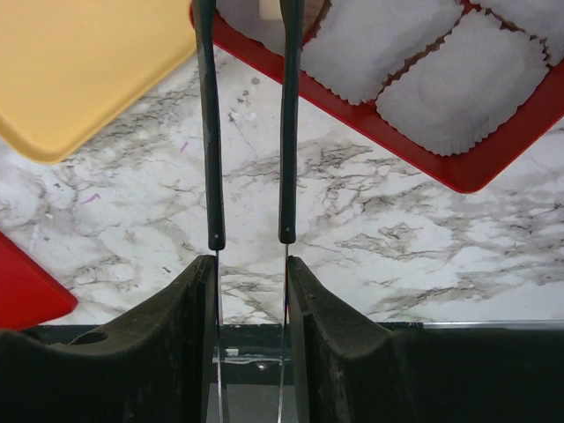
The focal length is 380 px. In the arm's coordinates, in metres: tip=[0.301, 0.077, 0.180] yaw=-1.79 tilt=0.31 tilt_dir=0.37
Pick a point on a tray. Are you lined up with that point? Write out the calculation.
Tray: pixel (47, 63)
Where the gripper would land: (298, 110)
Offset right in the picture: about -0.194 m
Offset up in the picture: about 0.030 m
Picture right, in the arm's axes = (cos(yaw), sin(yaw)) = (cos(-1.79), sin(-1.79)) = (-0.217, -0.976)
Picture up, in the arm's axes = (-sin(yaw), cos(yaw)) = (0.976, -0.217)
Move = offset right * picture right + offset up * picture up = -0.194 * (-0.217, -0.976) + 0.030 * (0.976, -0.217) = (0.071, 0.183) m
Target = tip + move = (0.301, 0.077) + (0.071, 0.183) = (0.372, 0.260) m
Length of the move = sqrt(0.071^2 + 0.183^2) = 0.196 m
Lined up (within 0.02 m)? 0.196 >= 0.02, so no
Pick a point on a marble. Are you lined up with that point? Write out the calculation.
Marble: pixel (519, 250)
Where the gripper would land: (298, 110)
Offset right in the picture: about 0.196 m
Offset up in the picture: about -0.115 m
Picture right, in the arm's axes = (cos(yaw), sin(yaw)) = (cos(-1.79), sin(-1.79)) = (-0.217, -0.976)
Picture up, in the arm's axes = (-sin(yaw), cos(yaw)) = (0.976, -0.217)
Move = offset right * picture right + offset up * picture up = 0.196 * (-0.217, -0.976) + (-0.115) * (0.976, -0.217) = (-0.155, -0.166) m
Target = tip + move = (0.301, 0.077) + (-0.155, -0.166) = (0.146, -0.089) m
Length of the move = sqrt((-0.155)^2 + (-0.166)^2) = 0.227 m
Lined up (within 0.02 m)? 0.227 >= 0.02, so no
